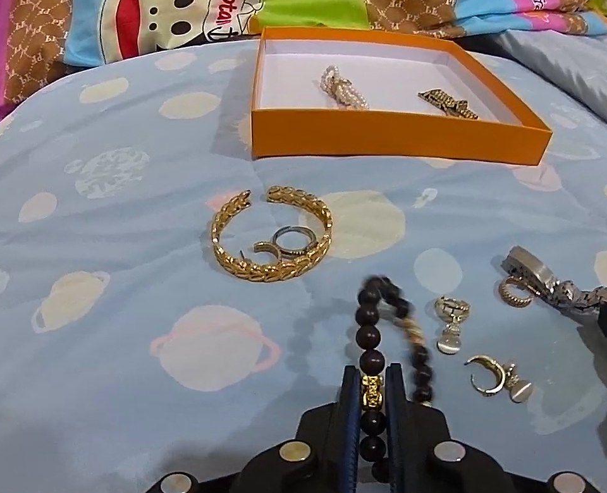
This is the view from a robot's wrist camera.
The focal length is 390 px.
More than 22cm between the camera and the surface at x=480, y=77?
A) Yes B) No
A
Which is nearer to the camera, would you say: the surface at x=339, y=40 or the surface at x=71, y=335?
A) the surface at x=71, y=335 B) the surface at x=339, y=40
A
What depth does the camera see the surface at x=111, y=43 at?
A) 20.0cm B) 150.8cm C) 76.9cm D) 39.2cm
D
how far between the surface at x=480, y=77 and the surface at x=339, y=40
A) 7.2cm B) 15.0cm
B
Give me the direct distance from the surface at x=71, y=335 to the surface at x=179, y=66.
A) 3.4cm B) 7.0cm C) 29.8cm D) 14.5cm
C
